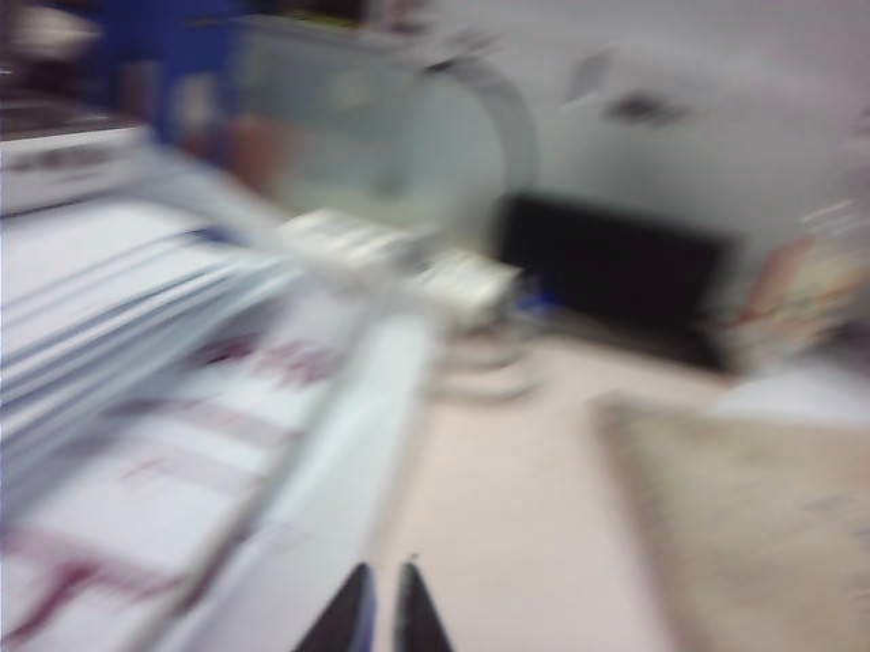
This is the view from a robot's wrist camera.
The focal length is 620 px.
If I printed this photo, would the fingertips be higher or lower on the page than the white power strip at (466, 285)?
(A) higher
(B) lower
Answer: (B)
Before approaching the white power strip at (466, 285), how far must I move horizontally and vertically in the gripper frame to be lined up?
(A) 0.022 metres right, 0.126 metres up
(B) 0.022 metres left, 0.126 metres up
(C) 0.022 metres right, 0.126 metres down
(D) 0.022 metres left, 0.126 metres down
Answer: (C)
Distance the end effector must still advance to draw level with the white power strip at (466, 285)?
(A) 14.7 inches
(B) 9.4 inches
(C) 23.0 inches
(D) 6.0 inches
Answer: (A)
